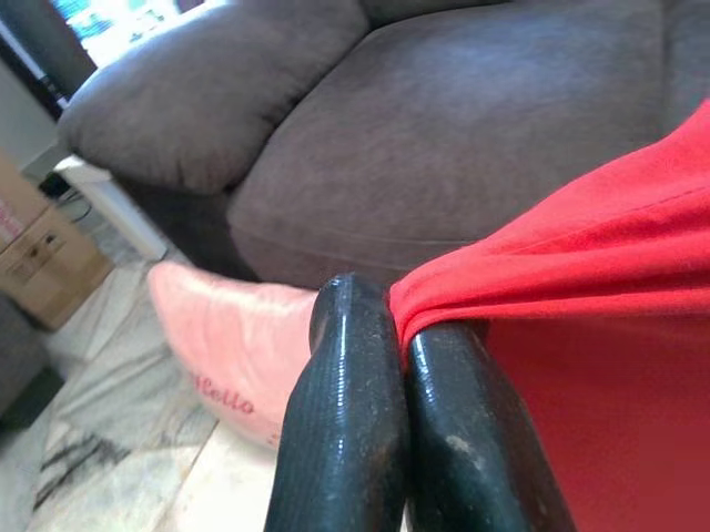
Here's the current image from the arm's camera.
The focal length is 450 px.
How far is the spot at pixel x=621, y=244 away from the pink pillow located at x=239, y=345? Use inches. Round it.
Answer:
About 24 inches, straight-line.
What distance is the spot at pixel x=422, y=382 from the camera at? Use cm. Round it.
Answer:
Roughly 6 centimetres from the viewpoint.
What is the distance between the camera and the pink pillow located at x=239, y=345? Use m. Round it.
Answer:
Close to 0.64 metres.
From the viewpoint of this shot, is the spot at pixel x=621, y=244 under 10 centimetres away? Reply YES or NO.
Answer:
YES
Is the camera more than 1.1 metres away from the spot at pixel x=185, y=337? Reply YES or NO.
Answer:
NO
